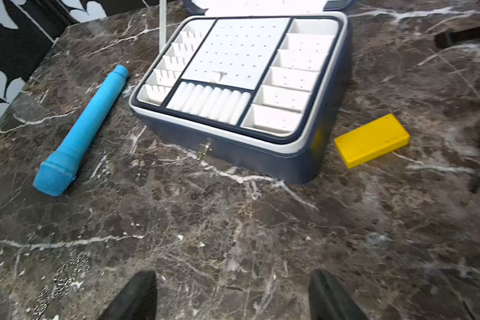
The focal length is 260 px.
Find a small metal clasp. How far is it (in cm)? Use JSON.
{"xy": [205, 148], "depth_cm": 29.1}
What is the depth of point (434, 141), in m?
0.240
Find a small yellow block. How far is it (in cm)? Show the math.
Location: (383, 135)
Endpoints: (340, 154), (402, 127)
Size in the image = √((402 - 340)² + (154 - 127)²) = 68 px
Real size ≈ 6.0 cm
Depth = focal length × real size / size in the image = 260 × 6.0 / 68 = 22.9 cm
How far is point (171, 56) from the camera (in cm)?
34.8
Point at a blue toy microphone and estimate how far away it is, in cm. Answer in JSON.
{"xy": [58, 170], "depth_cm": 36.7}
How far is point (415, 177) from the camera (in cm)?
23.1
